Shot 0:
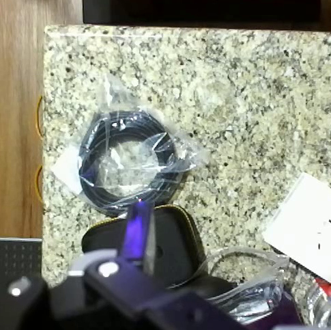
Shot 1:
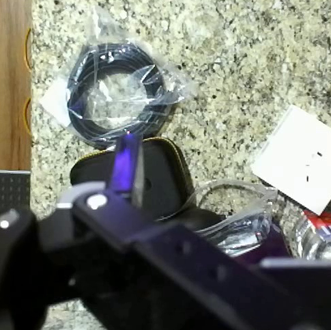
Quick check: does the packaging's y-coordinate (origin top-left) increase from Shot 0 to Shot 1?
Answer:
no
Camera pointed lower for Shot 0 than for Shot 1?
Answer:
no
